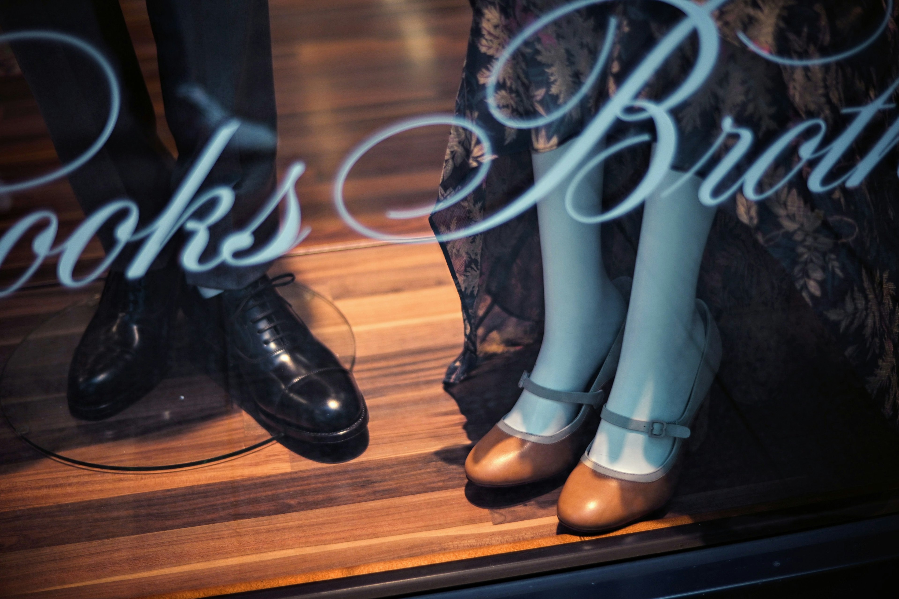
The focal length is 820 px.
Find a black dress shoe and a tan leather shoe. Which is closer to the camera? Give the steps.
Black dress shoe: at (284, 364), depth ≈ 75.5 cm
Tan leather shoe: at (628, 490), depth ≈ 67.4 cm
Depths: 67.4 < 75.5
Answer: tan leather shoe
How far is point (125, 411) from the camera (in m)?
0.711
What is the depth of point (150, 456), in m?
0.694
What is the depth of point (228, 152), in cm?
57.0
